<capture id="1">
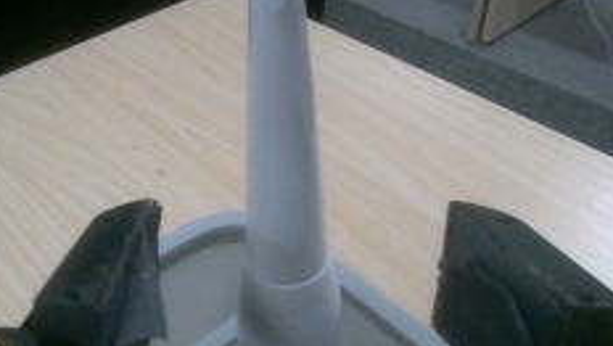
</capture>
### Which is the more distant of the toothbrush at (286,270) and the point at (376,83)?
the point at (376,83)

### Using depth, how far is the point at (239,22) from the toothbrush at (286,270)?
roughly 16.1 in

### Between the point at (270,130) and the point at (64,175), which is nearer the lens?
the point at (270,130)

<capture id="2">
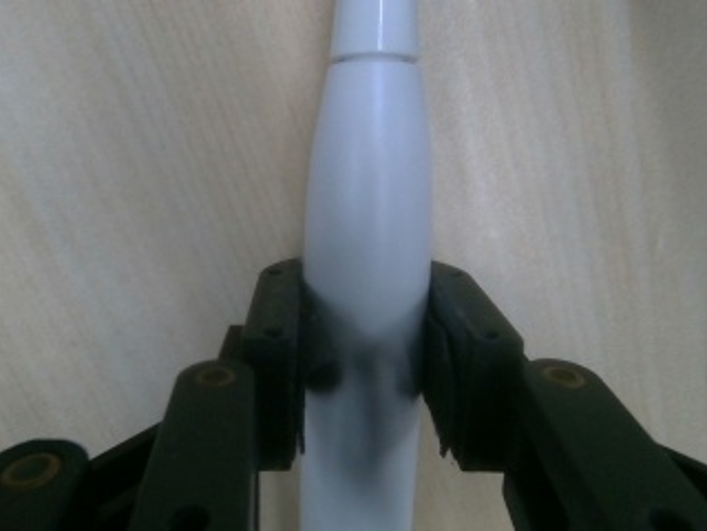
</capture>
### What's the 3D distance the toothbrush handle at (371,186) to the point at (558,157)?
roughly 2.1 in

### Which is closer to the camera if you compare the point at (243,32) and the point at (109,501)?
the point at (109,501)

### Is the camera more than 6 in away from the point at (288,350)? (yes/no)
no

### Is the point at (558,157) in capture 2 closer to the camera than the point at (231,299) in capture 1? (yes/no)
yes

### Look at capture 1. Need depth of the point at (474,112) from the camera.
roughly 15.6 in

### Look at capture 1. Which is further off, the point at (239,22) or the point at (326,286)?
the point at (239,22)

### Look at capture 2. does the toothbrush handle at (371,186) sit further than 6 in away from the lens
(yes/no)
no

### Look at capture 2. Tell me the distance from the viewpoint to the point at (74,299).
roughly 4.2 in

